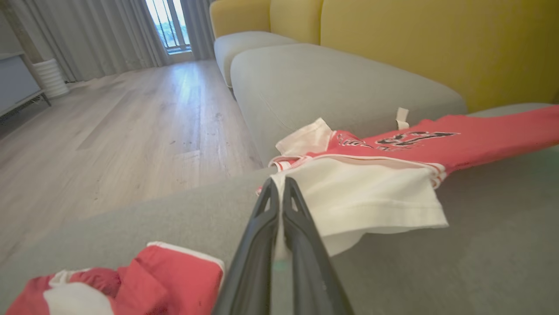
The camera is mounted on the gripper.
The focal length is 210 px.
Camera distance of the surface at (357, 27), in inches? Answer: 40.3 inches
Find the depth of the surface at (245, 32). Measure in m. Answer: 2.058 metres
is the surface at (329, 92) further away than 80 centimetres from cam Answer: no
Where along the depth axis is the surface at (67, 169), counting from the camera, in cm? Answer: 105.3 centimetres
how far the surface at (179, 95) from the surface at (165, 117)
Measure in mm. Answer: 464 millimetres
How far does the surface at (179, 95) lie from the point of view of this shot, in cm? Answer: 183.1 centimetres
